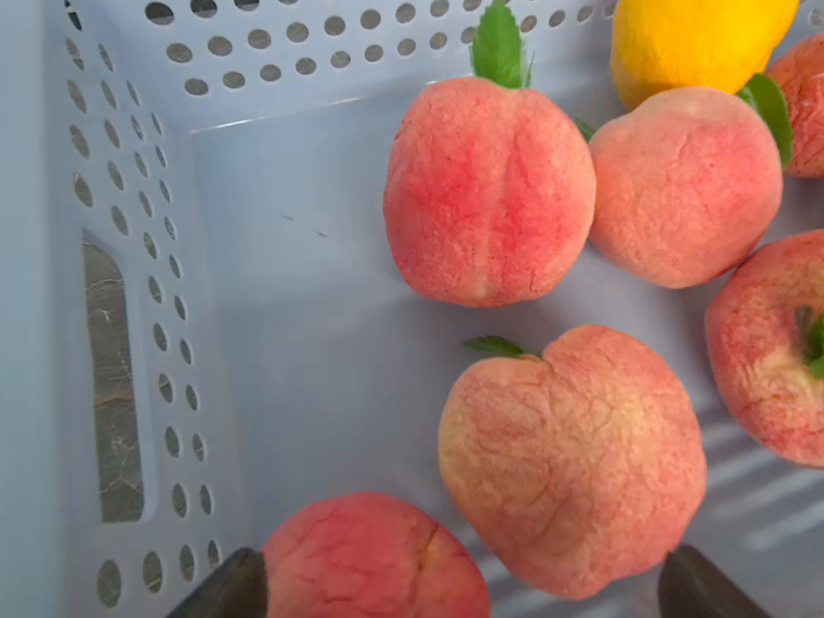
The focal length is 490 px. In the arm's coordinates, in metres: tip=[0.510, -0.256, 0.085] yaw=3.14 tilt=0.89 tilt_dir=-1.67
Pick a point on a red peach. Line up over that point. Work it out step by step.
Red peach: at (372, 605)
Going straight down, the gripper lands at: (450, 558)
Gap right in the picture ≈ -0.018 m
Gap up in the picture ≈ -0.008 m
Picture right, in the arm's axes = (cos(yaw), sin(yaw)) = (cos(3.14), sin(3.14)) = (-1.000, 0.002)
Picture up, in the arm's axes = (-sin(yaw), cos(yaw)) = (-0.002, -1.000)
Move = gap right × picture right + gap up × picture up = -0.018 × (-1.000, 0.002) + (-0.008) × (-0.002, -1.000) = (0.018, 0.008) m
New position = tip + move = (0.510, -0.256) + (0.018, 0.008) = (0.528, -0.248) m
Length of the move = √(0.018² + 0.008²) = 0.01970 m
Lined up already (within 0.02 m)? 0.01970 < 0.02, so yes
